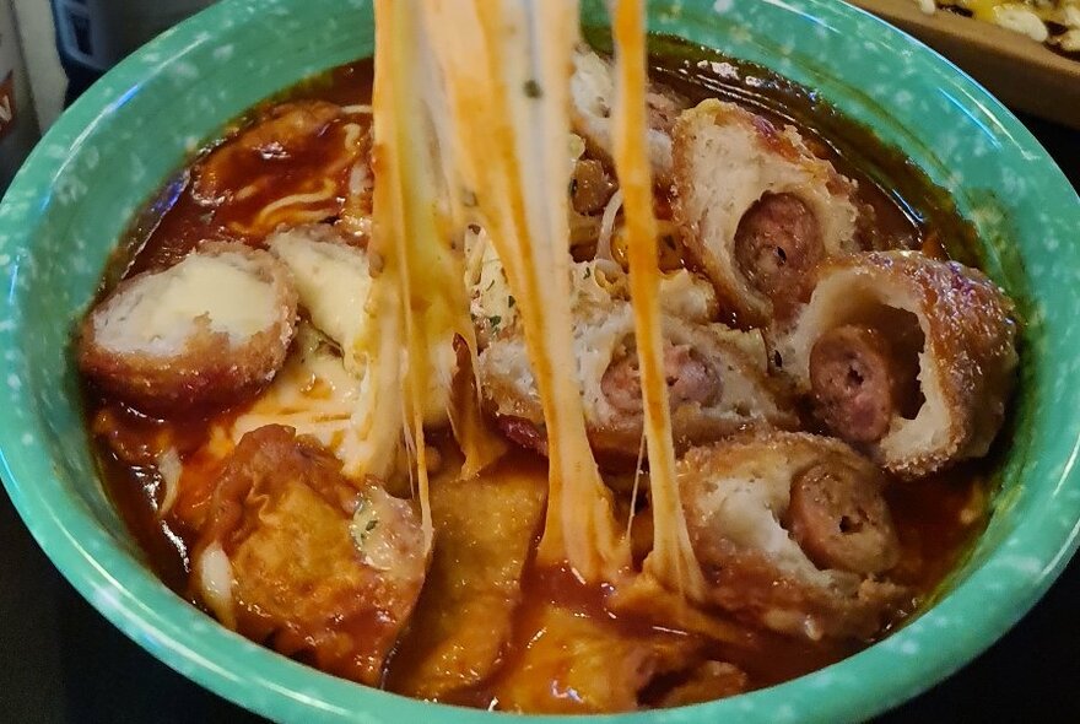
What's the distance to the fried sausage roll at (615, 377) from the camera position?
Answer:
34.6 centimeters.
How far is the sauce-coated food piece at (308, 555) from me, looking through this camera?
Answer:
32.1 centimeters.
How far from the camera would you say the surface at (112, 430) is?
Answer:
34.7 centimeters.
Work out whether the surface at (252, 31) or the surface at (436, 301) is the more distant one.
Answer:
The surface at (252, 31).
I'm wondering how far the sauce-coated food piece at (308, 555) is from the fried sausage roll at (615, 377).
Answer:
7.2 centimeters.
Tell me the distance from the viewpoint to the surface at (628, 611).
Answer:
32.1 centimeters.
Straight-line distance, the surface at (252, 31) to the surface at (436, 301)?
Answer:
11.9 centimeters.
